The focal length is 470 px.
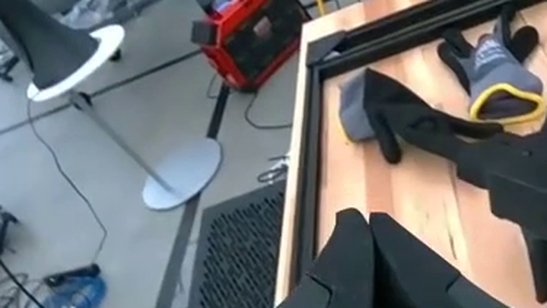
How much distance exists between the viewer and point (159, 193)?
2199 millimetres

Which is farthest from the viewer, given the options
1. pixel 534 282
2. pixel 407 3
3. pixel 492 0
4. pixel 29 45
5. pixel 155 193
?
pixel 155 193

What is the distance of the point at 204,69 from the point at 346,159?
2471 millimetres

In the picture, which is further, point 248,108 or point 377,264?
point 248,108

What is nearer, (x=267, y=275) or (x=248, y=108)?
(x=267, y=275)

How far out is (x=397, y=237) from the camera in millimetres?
87

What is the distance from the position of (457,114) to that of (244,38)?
1.847m

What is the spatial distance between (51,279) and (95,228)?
27.5 cm

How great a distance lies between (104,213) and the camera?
2.353 metres

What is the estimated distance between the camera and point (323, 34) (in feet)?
2.507

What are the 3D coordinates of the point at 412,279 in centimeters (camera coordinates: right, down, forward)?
(2.1, 1.9, 7.1)

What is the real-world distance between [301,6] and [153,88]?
46.17 inches

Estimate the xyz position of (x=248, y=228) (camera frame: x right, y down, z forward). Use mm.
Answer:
(-41, 131, 849)

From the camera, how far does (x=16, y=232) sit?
264.1 cm

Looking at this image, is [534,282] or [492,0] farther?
[492,0]

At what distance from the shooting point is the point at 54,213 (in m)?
2.589

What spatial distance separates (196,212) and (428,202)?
1639 millimetres

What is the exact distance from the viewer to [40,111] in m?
3.768

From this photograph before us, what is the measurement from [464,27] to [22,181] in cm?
305.4

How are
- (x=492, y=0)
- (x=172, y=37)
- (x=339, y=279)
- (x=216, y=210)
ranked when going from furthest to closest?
(x=172, y=37) > (x=216, y=210) > (x=492, y=0) > (x=339, y=279)

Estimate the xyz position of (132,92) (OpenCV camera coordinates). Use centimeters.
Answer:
(-90.0, -39.7, 318.8)

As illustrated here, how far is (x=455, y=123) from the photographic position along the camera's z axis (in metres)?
0.460

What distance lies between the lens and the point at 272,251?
0.783 meters
